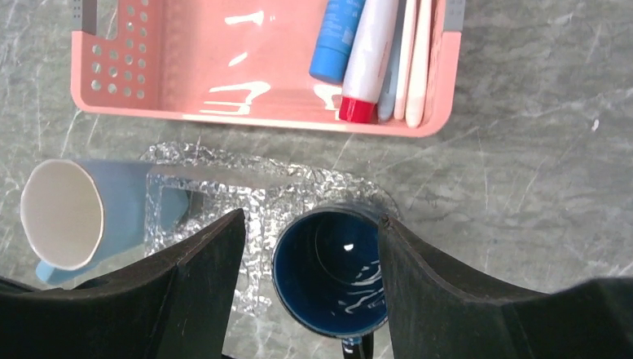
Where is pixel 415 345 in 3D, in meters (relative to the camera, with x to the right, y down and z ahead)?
(0.024, 0.041, 0.086)

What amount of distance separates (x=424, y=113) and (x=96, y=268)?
0.394 metres

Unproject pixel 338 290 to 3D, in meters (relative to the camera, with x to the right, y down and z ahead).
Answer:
(0.019, 0.094, 0.299)

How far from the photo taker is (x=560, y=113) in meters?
0.268

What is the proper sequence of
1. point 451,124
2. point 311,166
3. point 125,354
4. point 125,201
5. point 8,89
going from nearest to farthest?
point 125,354, point 125,201, point 451,124, point 311,166, point 8,89

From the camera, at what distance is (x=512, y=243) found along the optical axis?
284 millimetres

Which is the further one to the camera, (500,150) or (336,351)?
(336,351)

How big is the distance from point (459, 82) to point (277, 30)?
6.65 inches

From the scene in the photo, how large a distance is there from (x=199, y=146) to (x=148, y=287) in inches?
11.92

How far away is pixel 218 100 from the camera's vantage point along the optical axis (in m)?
0.346

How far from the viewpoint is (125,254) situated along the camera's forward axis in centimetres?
39.3

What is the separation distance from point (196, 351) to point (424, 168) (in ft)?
0.801

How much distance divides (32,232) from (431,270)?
0.312m

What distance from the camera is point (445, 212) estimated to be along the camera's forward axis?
297 millimetres

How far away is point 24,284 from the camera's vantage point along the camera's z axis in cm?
44.1

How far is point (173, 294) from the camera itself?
0.264ft

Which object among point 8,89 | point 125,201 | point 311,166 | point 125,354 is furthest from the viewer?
point 8,89

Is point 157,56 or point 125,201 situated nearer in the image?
point 125,201

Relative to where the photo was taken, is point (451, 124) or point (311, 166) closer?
point (451, 124)

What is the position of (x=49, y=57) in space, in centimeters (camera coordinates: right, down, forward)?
(-30.6, -14.0, 40.4)

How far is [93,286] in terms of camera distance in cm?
7.2

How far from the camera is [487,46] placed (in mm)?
279

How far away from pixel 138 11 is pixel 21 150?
0.245 m
